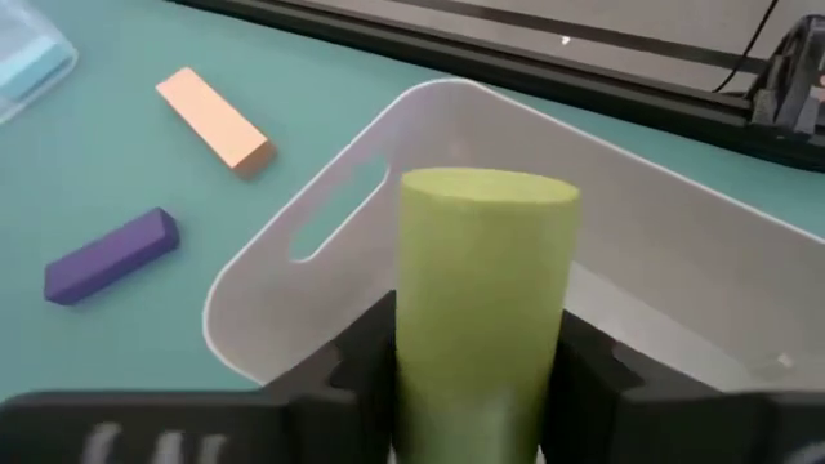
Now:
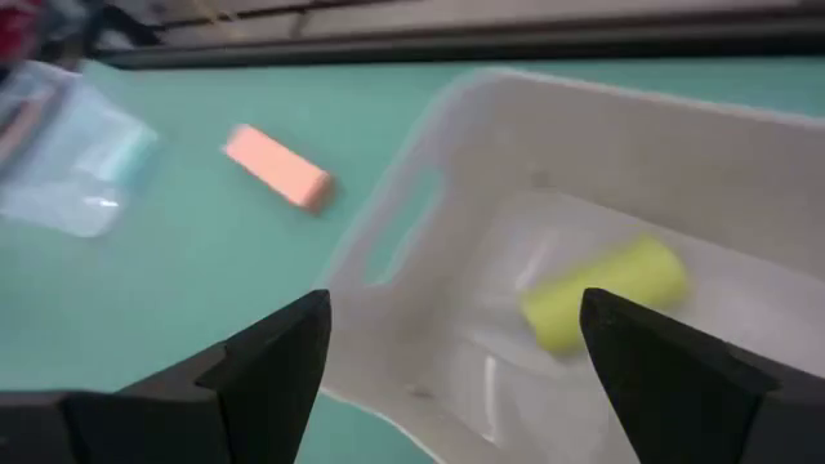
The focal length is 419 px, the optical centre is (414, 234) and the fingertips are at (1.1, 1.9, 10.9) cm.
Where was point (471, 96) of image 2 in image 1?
[434, 97]
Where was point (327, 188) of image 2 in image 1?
[265, 156]
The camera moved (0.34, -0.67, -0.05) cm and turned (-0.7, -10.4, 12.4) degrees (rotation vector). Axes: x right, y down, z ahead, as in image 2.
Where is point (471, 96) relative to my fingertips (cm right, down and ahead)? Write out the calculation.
Same point in image 1: (434, 97)
Lens distortion: small
With the camera's turn undone = (434, 97) rotated by (0.7, 10.4, -12.4) degrees = (480, 79)
Shift in y = 79 - 96 = -17 px
Pixels from centre = 79 - 234 = -155 px
Depth = (focal length * move down - pixels from centre * move ahead) / shift = (419 * (-0.67) - (-155) * (-0.05)) / (-17) = (-280.73 - 7.75) / (-17) = -288.48 / (-17) = 17.0 cm
Right of the camera = (x - centre x) * depth / focal length = (471 - 414) * 17.0 / 419 = 2.3 cm
Down from the camera = (y - centre y) * depth / focal length = (96 - 234) * 17.0 / 419 = -5.6 cm
Offset = (right, down, depth) - fingertips = (2.3, -5.6, 17.0) - (1.1, 1.9, 10.9) = (1.2, -7.5, 6.1) cm
Would the fingertips close on that exact spot? no
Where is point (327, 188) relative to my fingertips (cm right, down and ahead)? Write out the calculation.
Same point in image 1: (265, 156)
Lens distortion: small
With the camera's turn undone = (265, 156) rotated by (0.7, 10.4, -12.4) degrees = (333, 179)
Shift in y = 179 - 188 = -9 px, too small to triangulate
Depth by eye ≈ 28.6 cm
Right of the camera = (x - centre x) * depth / focal length = (327 - 414) * 28.6 / 419 = -5.9 cm
Down from the camera = (y - centre y) * depth / focal length = (188 - 234) * 28.6 / 419 = -3.1 cm
Offset = (right, down, depth) - fingertips = (-5.9, -3.1, 28.6) - (1.1, 1.9, 10.9) = (-7.0, -5.0, 17.7) cm
Would the fingertips close on that exact spot? no
